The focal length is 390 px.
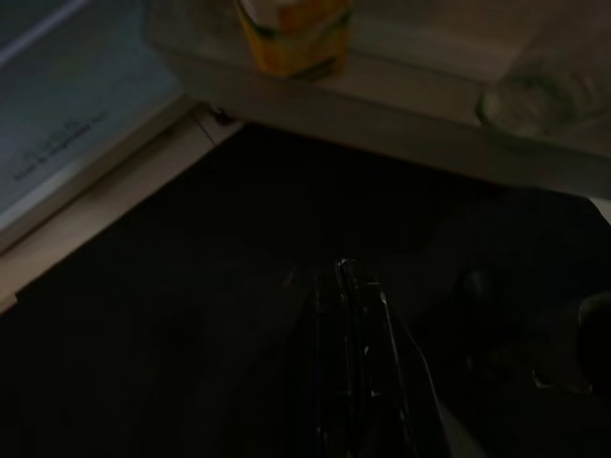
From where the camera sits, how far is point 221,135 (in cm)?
66.7

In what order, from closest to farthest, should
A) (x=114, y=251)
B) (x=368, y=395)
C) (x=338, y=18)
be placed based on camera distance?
(x=368, y=395) → (x=338, y=18) → (x=114, y=251)

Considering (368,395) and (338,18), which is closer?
(368,395)

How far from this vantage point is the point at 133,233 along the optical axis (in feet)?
2.119

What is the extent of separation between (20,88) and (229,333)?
0.431 metres

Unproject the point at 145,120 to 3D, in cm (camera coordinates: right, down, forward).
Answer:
(-25.2, -16.5, 59.8)

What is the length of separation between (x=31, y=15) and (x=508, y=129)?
437 millimetres

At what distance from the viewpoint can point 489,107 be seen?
273mm

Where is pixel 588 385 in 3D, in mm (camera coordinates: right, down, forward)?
(278, 156, 388)

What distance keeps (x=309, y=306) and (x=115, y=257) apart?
64.4 cm

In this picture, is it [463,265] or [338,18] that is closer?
[338,18]

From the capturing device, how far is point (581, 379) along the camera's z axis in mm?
394

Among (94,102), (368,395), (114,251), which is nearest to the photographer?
(368,395)

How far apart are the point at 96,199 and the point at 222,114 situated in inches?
9.95

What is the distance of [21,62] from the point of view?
404 millimetres

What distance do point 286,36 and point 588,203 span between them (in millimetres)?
676

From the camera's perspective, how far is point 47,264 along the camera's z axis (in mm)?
635

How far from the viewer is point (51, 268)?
63.5 cm

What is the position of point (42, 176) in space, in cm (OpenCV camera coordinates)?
(-38.6, -7.4, 56.1)

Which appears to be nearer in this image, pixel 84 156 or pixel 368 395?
pixel 368 395

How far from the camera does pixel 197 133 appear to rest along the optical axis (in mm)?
665

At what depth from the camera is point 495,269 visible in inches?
26.11

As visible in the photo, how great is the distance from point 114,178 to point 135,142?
7.8 centimetres
